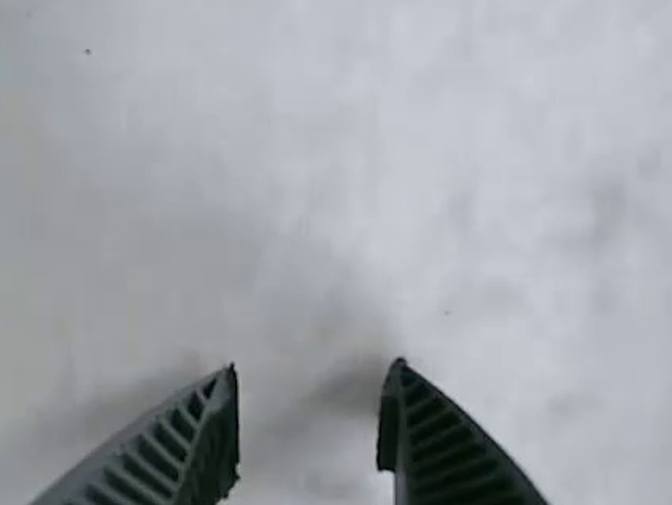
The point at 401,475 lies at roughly 105 millimetres from the camera.
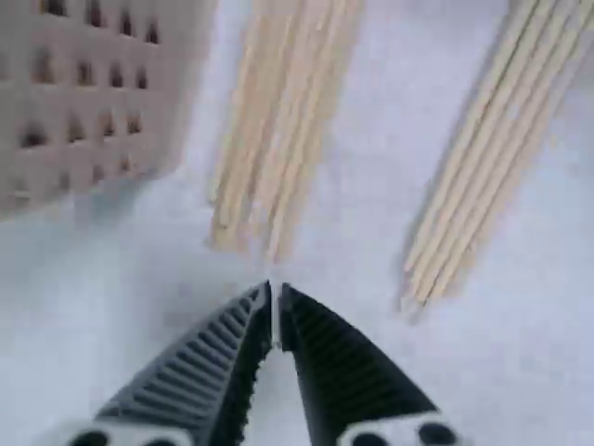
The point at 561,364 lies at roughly 177 millimetres from the camera.
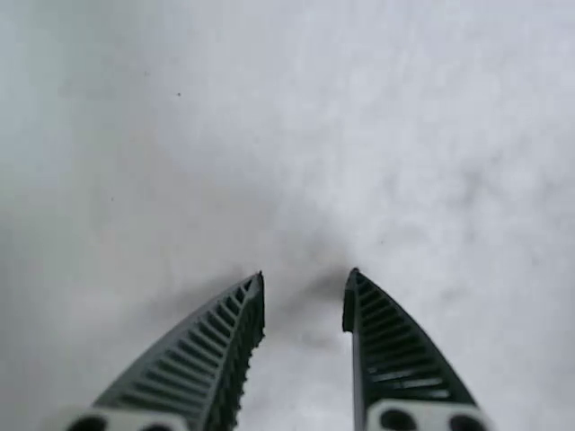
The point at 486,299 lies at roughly 127 millimetres from the camera.
